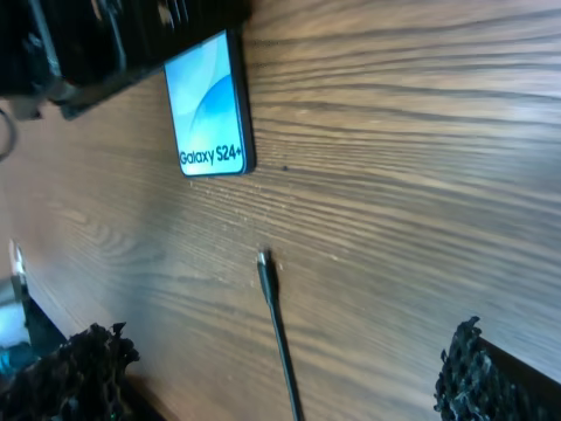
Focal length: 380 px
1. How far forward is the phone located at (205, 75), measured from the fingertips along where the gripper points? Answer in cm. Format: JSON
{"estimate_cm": 17.3}
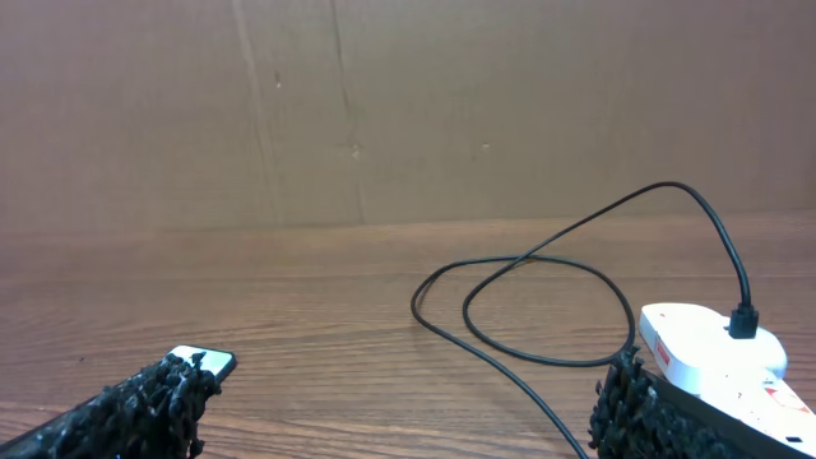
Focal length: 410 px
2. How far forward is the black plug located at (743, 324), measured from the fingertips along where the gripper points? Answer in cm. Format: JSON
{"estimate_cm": 14.6}
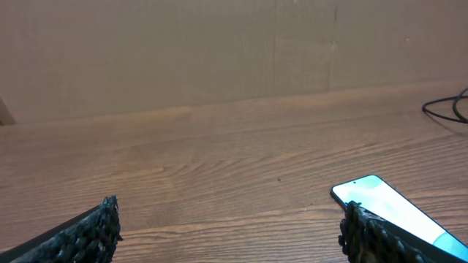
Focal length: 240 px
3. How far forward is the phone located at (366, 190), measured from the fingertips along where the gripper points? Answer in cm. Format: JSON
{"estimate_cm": 17.3}
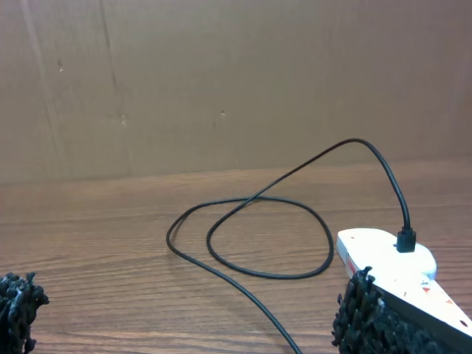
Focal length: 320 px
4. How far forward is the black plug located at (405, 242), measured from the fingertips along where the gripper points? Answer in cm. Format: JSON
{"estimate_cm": 16.2}
